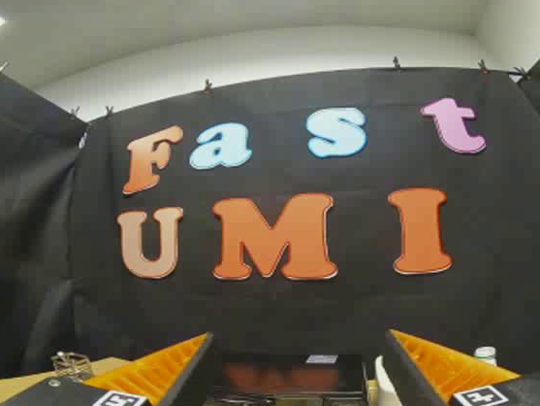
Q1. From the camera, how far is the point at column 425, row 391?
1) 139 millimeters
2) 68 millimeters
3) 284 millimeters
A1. 2

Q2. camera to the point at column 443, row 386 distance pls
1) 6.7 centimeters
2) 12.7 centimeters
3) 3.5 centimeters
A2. 1

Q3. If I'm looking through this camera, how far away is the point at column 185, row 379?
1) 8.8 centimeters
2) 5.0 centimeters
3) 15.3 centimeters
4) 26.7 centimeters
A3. 1

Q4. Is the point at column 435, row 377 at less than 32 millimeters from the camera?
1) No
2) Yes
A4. 1

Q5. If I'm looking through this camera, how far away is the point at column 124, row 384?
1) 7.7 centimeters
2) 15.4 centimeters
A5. 1

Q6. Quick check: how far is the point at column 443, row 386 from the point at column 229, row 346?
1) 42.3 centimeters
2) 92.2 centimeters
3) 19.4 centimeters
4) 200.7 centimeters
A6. 2

